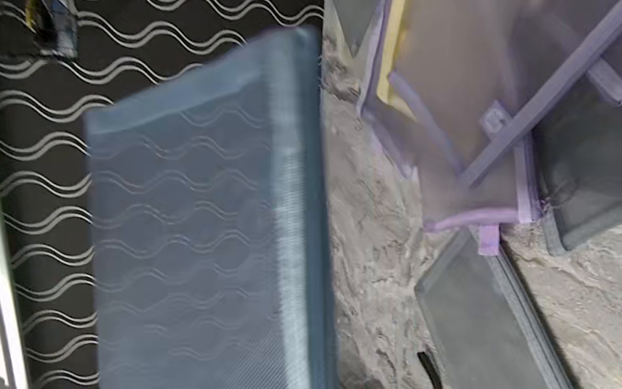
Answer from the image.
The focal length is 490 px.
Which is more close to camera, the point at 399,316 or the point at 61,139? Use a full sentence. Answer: Of the point at 399,316 and the point at 61,139, the camera is closer to the point at 399,316.
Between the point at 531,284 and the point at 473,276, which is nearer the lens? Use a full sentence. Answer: Weighing the point at 473,276 against the point at 531,284 for camera distance, the nearer is the point at 531,284.
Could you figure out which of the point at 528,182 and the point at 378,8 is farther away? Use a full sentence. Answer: From the camera's viewpoint, the farther of the point at 528,182 and the point at 378,8 is the point at 378,8.
